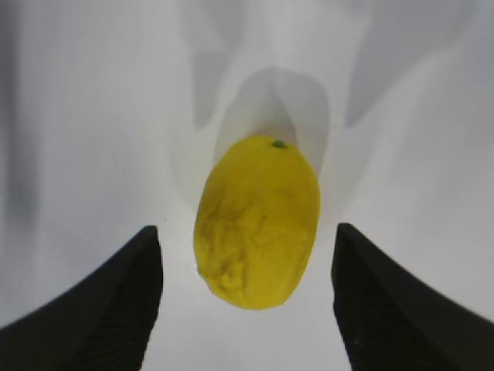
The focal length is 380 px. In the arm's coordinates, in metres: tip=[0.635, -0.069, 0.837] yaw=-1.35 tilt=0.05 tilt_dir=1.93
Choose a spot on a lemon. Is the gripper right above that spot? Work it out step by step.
Lemon: at (259, 225)
Going straight down, the gripper lands at: (245, 236)
Error right in the image ≈ 0.004 m
Error up in the image ≈ 0.004 m
Image right, in the arm's axes = (cos(yaw), sin(yaw)) = (cos(-1.35), sin(-1.35)) = (0.219, -0.976)
Image up, in the arm's axes = (-sin(yaw), cos(yaw)) = (0.976, 0.219)
Move = error right × image right + error up × image up = 0.004 × (0.219, -0.976) + 0.004 × (0.976, 0.219) = (0.005, -0.003) m
Goal = tip + move = (0.635, -0.069) + (0.005, -0.003) = (0.640, -0.072) m
Length of the move = √(0.005² + (-0.003)²) = 0.006 m
Lined up (within 0.02 m)? 0.006 < 0.02, so yes
